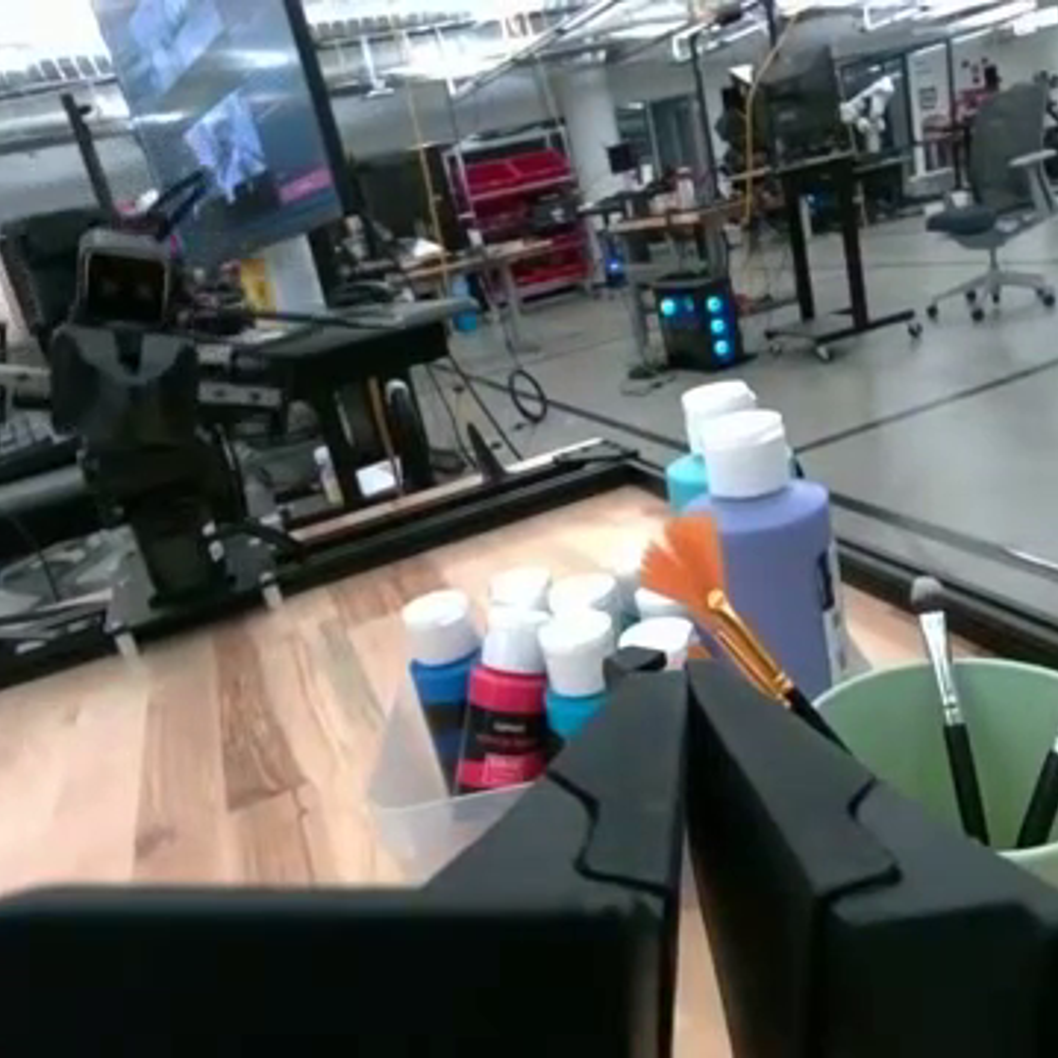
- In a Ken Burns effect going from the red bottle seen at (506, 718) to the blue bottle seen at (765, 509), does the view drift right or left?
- right
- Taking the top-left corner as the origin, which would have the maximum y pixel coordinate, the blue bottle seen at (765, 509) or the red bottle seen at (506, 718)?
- the red bottle
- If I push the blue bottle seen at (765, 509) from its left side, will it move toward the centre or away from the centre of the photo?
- away from the centre
